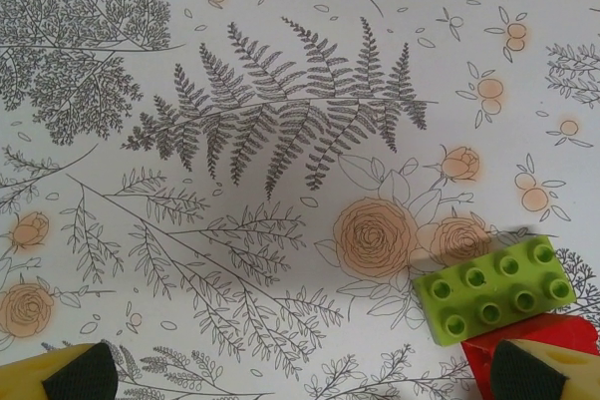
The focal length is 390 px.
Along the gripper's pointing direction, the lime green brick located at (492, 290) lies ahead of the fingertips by 7.0 centimeters.
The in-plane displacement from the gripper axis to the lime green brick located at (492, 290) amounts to 8.6 centimeters to the right and 3.1 centimeters down.
